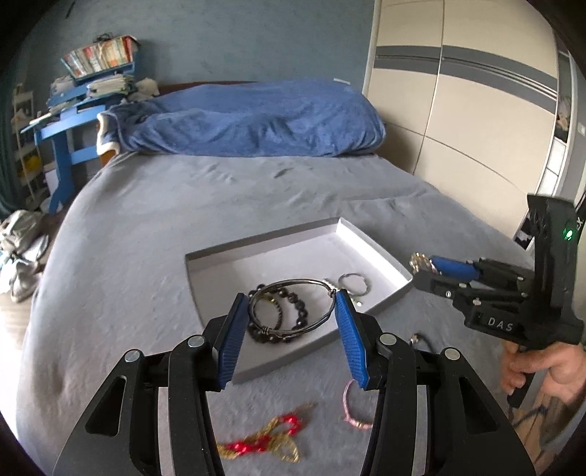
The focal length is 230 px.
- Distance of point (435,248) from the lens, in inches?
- Looks like 17.7 in.
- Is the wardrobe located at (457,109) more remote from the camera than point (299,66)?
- Nope
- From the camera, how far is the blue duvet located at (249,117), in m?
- About 0.888 m.
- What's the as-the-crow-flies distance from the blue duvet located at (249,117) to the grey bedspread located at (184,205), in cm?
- Somewhere around 62.8 cm.
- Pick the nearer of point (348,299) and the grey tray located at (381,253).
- Point (348,299) sits closer.
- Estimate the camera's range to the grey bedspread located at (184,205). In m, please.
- That's 0.476 m.
